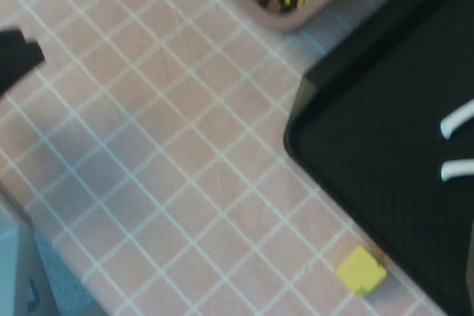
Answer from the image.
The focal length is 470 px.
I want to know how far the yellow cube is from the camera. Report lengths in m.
0.422 meters
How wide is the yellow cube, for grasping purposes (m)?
0.036 meters
